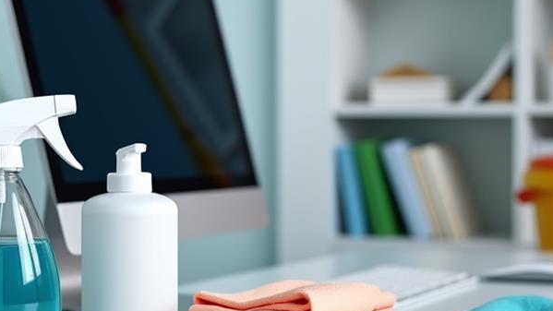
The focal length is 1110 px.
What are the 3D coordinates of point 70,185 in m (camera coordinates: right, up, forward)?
(-0.22, -0.03, 1.19)

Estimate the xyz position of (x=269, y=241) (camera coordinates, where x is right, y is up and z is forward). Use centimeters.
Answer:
(-2, -28, 355)

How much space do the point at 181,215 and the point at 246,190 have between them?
222mm

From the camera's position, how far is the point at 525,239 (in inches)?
125

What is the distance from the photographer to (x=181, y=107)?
4.98 feet

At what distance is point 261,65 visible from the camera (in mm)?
3523

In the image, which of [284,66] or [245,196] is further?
[284,66]

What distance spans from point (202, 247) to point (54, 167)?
2.22 m

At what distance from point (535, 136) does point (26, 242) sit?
2652mm

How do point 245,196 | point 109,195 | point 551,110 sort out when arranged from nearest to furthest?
point 109,195 → point 245,196 → point 551,110

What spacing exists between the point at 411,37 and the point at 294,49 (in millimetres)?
392

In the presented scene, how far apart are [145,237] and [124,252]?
2 cm

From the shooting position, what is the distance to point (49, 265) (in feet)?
2.60

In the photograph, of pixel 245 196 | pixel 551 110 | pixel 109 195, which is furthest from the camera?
pixel 551 110

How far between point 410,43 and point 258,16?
485 mm

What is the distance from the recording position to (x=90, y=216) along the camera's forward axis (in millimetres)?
840

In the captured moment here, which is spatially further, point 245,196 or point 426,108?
point 426,108

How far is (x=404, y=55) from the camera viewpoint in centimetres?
355

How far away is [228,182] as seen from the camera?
5.20 feet

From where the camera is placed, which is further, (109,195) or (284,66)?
(284,66)

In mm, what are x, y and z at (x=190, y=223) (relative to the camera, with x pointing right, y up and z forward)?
(-112, -89, 1433)

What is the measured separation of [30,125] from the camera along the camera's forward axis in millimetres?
819

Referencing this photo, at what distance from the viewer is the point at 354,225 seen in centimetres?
336
